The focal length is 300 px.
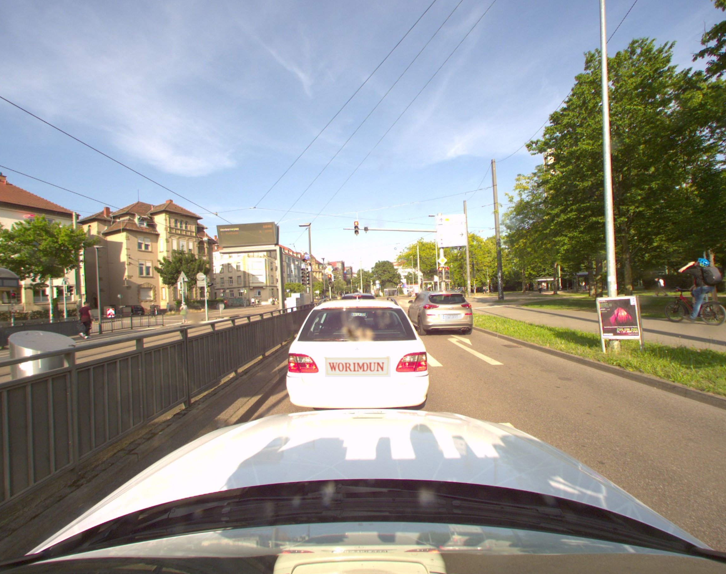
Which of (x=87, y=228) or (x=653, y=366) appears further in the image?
(x=87, y=228)

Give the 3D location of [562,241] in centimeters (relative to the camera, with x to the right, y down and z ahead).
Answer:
(1069, -240, 1660)

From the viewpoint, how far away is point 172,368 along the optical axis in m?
3.32

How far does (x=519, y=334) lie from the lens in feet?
31.7

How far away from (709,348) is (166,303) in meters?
55.0

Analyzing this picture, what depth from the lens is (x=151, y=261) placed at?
46.6 meters

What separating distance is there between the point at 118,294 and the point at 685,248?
5783 centimetres

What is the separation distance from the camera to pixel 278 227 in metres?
9.00

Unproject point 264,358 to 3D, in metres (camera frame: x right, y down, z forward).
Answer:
(-2.12, 1.51, 6.43)

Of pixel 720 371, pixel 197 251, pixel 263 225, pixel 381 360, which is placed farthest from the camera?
pixel 197 251

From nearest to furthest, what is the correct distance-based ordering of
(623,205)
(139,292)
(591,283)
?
1. (623,205)
2. (591,283)
3. (139,292)

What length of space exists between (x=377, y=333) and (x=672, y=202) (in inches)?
739

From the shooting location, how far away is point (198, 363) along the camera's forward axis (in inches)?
155

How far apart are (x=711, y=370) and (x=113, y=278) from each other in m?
58.2

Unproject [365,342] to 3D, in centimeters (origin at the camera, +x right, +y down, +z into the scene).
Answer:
(2, 63, 343)

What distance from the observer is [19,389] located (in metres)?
5.83

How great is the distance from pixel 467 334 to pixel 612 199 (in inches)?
229

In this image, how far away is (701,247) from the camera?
12825 mm

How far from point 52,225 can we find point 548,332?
140 feet

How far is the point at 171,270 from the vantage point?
39918 millimetres

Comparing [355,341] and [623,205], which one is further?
[623,205]

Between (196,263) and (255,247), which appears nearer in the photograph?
(255,247)

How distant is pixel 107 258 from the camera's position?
4511 centimetres
